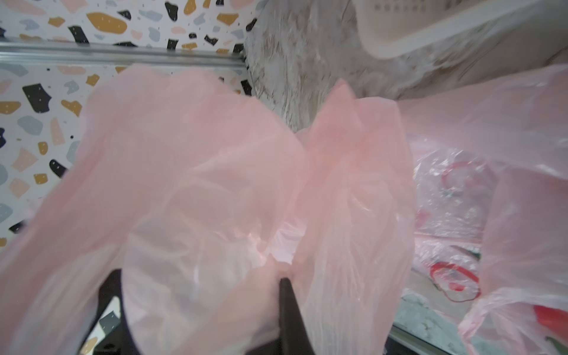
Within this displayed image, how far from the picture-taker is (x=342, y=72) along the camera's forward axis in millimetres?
356

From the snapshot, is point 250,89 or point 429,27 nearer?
point 429,27

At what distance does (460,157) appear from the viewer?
9.81 inches

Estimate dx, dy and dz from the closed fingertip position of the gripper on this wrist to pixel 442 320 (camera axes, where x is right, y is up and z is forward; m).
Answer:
(0.259, -0.163, 0.221)

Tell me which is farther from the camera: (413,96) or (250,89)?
(250,89)

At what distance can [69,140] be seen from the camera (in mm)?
448

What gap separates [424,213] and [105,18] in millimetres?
688

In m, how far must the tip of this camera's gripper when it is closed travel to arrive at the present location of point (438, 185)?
0.286

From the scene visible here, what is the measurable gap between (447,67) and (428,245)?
0.756 feet

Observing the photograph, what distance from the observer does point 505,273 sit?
6.51 inches

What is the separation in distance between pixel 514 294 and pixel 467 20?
0.205 meters

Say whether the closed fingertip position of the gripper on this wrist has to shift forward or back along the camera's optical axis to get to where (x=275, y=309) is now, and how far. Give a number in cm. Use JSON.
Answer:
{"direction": "back", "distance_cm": 2.2}

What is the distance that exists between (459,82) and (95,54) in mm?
704

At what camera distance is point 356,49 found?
12.82 inches

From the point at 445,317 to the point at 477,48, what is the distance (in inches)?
13.50

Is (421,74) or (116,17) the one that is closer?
(421,74)

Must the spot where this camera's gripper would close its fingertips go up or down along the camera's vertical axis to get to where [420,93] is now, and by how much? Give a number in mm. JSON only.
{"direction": "up", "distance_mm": 156}

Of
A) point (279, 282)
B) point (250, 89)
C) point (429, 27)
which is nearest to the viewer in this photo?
point (279, 282)

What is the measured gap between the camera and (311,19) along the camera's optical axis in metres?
0.384

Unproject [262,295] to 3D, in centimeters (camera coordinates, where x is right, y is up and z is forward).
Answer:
(-0.7, -4.5, 8.0)

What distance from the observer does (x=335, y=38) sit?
35.3 cm

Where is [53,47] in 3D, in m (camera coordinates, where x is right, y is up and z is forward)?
(-0.485, 0.257, 0.425)

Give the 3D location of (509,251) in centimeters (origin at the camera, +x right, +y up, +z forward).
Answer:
(19.4, -5.9, 16.7)

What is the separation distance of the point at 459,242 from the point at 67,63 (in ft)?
2.658

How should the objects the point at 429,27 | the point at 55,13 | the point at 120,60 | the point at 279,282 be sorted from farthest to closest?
the point at 120,60 → the point at 55,13 → the point at 429,27 → the point at 279,282

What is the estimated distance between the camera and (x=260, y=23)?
513 millimetres

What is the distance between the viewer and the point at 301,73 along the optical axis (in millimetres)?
436
